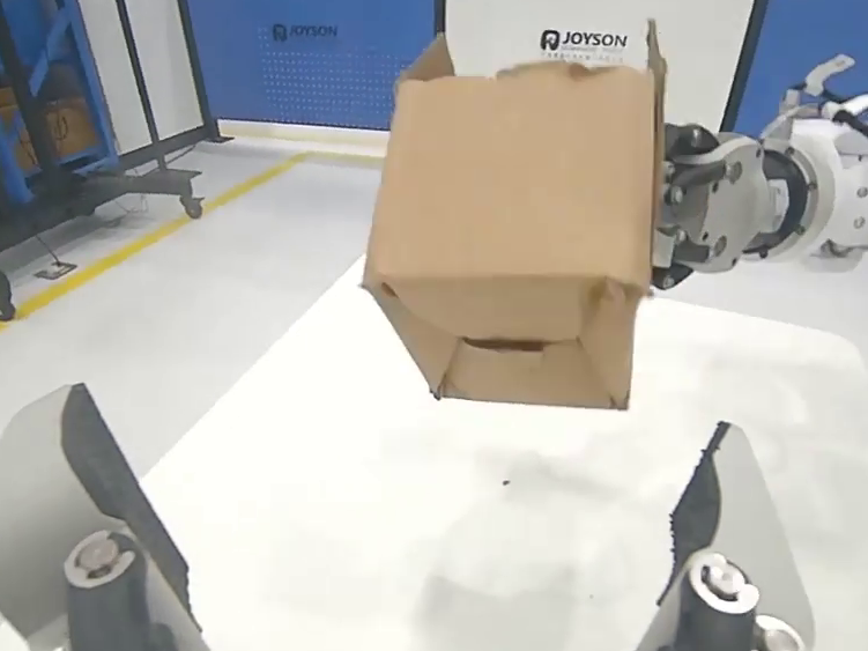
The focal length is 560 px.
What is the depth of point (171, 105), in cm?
312.1
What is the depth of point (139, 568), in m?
0.075
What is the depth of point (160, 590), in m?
0.076
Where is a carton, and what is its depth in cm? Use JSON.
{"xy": [514, 217], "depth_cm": 15.0}
